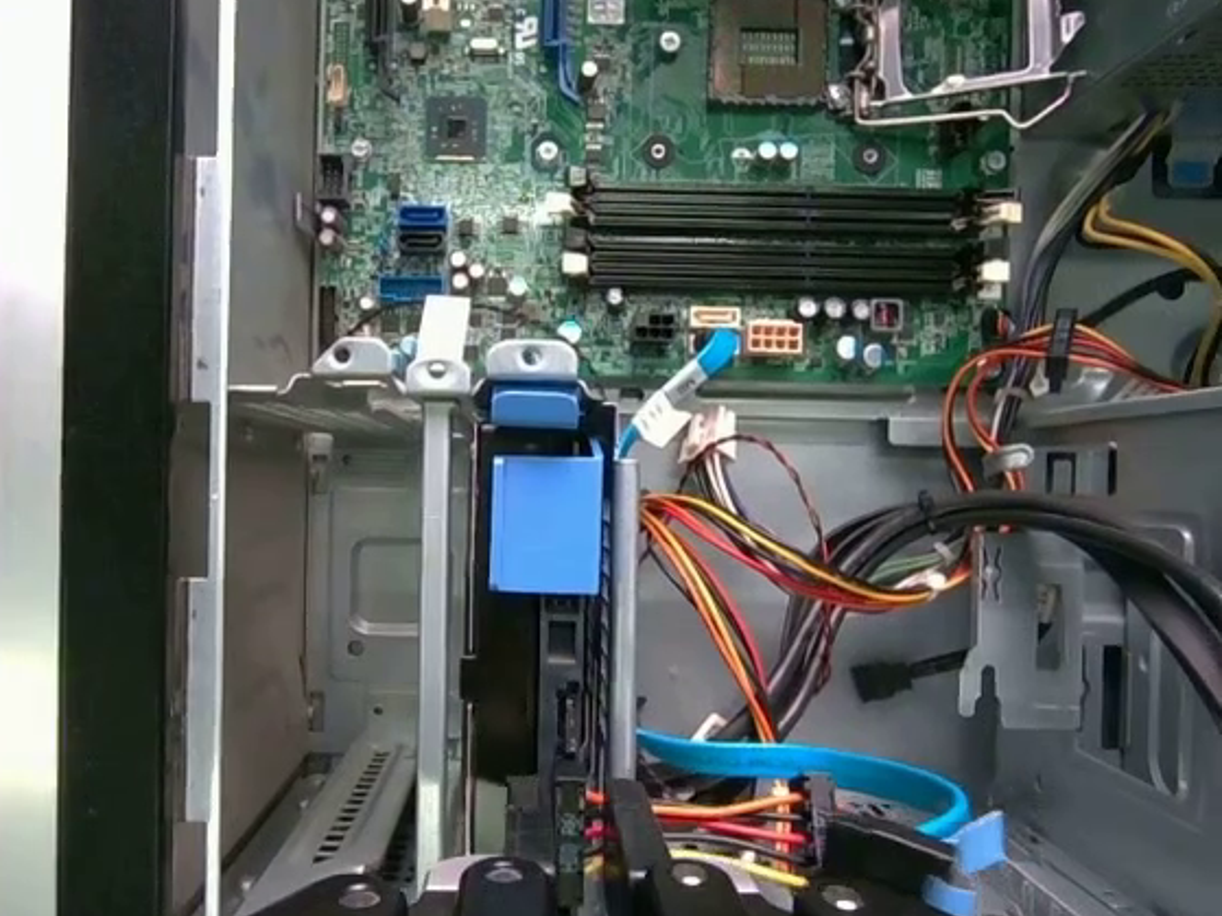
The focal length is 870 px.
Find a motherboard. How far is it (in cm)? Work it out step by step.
Pixel: (602, 143)
Endpoints: (320, 167), (1011, 167)
Apparent size = 1011 − 320 = 691 px
Physical size ≈ 24.2 cm
Depth = focal length × physical size / apparent size = 870 × 24.2 / 691 = 30.5 cm
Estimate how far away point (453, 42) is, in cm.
30.5
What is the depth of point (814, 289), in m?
0.298
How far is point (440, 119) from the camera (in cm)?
30.4
